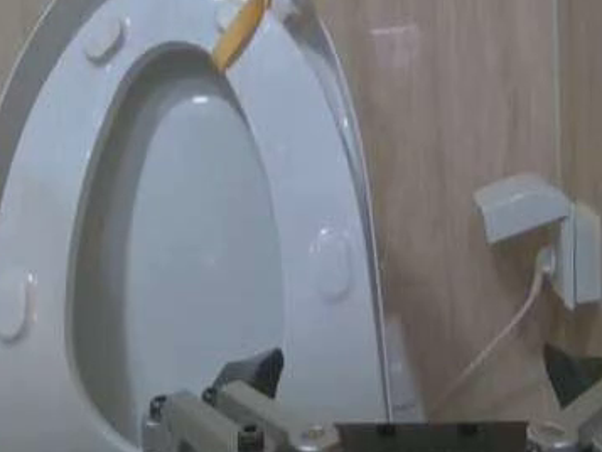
Q1. Which of these two is further from the camera: the surface at (103,61), the surface at (542,270)?
A1. The surface at (542,270).

Q2. I'd like the distance from the camera to the lid at (44,123). Use mm.
A2. 582 mm.

Q3. Is the surface at (96,209) further back in the scene than the surface at (419,27)? Answer yes or no.
A3. No.

Q4. The surface at (299,321) is how far from the lid at (44,123)? Use mm.
A4. 297 mm.

Q5. Need depth of the surface at (488,4) from the camera. Use mm.
A5. 751 mm.

Q6. Is it the case that the surface at (299,321) is closer to the camera than the surface at (413,182)? Answer yes or no.
A6. Yes.

